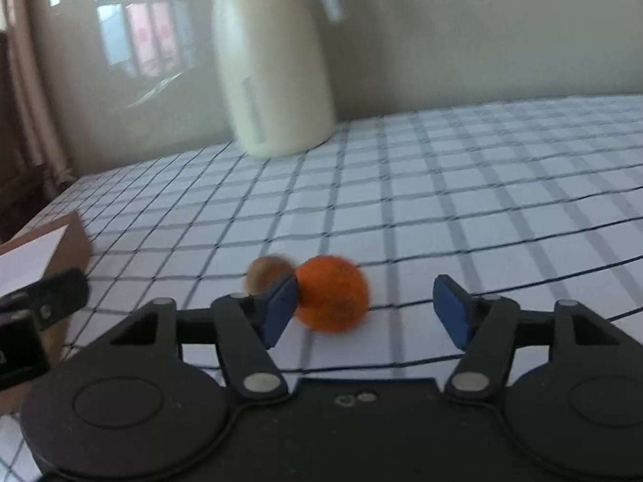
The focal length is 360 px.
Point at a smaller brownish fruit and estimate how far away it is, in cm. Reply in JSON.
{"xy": [264, 271], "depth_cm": 19.1}
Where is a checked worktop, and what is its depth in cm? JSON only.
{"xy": [519, 207], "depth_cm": 25.6}
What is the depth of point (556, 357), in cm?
6.0
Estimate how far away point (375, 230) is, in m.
0.261
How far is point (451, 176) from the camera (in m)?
0.318
